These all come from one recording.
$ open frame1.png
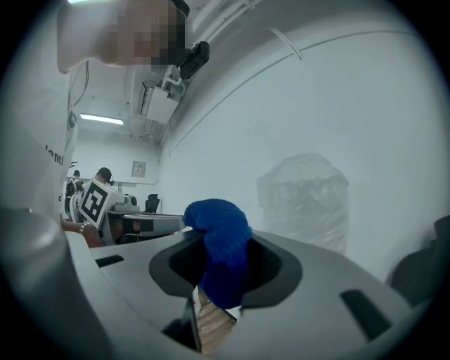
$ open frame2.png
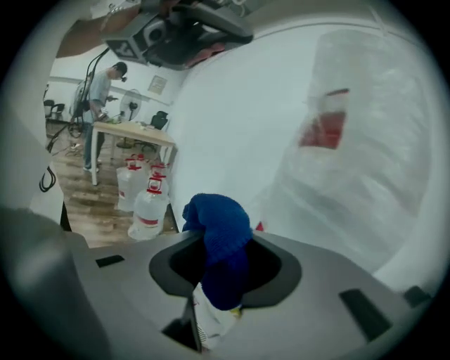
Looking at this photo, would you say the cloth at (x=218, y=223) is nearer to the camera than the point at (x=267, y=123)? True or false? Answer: True
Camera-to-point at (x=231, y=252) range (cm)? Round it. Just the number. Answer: 7
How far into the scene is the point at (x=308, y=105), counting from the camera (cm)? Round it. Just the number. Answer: 30
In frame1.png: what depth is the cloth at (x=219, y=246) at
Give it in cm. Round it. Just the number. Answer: 7
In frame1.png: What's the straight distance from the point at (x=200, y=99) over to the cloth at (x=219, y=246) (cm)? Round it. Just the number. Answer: 168
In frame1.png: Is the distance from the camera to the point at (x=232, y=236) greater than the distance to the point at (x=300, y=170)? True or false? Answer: False
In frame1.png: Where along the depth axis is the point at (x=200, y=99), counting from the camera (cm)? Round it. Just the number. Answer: 126
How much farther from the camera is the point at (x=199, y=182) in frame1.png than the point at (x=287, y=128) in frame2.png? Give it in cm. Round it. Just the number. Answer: 73
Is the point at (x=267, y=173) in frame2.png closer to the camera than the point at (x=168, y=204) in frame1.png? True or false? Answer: True
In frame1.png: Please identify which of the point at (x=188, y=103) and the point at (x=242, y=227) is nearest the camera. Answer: point at (x=242, y=227)
